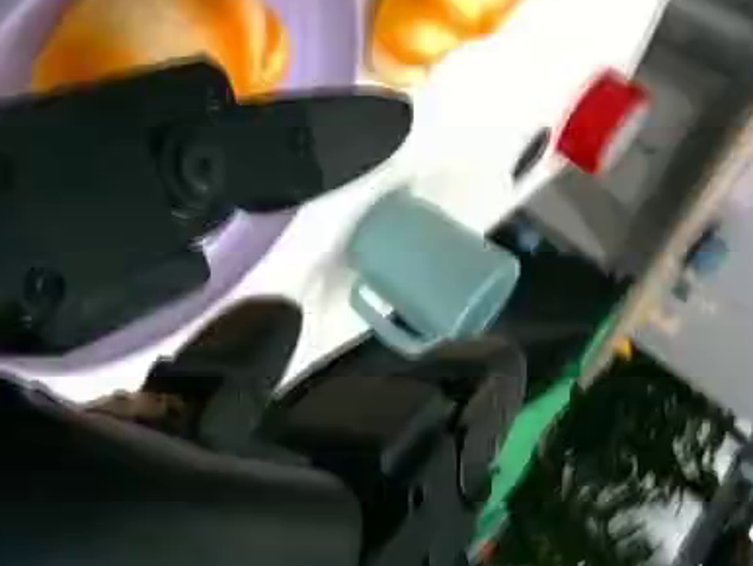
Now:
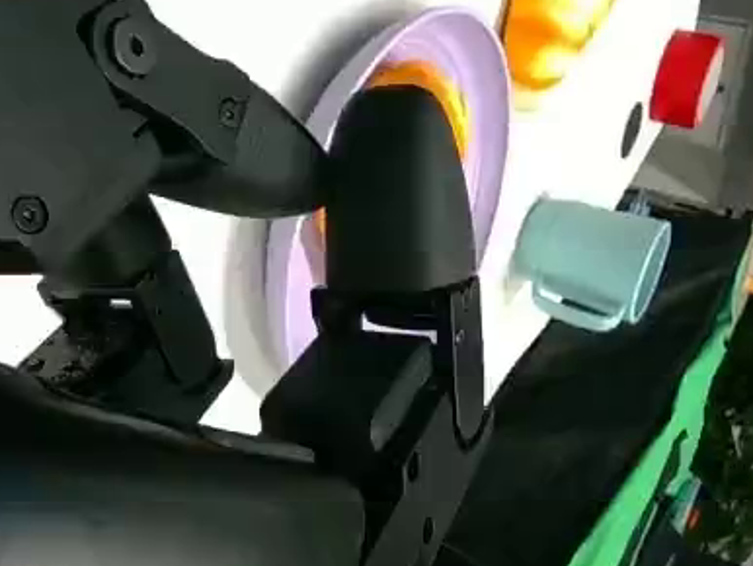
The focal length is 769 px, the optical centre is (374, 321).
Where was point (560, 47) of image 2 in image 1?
[440, 22]
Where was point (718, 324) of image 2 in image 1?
[565, 374]
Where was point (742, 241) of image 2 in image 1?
[609, 303]
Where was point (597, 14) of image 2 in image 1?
[497, 1]
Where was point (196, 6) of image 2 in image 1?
out of view
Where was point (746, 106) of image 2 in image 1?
[670, 175]
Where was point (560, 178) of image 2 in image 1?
[429, 177]
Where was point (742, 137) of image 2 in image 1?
[657, 203]
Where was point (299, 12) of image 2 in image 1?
out of view
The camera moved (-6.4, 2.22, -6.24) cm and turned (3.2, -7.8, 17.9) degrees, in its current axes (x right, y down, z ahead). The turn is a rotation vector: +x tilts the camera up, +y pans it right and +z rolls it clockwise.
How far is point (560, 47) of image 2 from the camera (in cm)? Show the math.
Match in image 1: (440, 22)
Lens distortion: small
Corrected for the turn = (440, 22) rotated by (-3.2, 7.8, -17.9) degrees = (454, 45)
Disparity in x = 454 − 560 = -106 px
Pixels from centre = 454 − 374 = 80 px
Depth = (focal length × move right − pixels from centre × move ahead) / disparity = (769 × (-6.4) − 80 × (-6.24)) / (-106) = (-4921.6 − (-499.2)) / (-106) = -4422.4 / (-106) = 41.7 cm
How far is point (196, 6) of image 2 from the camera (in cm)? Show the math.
Match in image 1: out of view, so can't triangulate
Estimated depth ≈ 23.5 cm
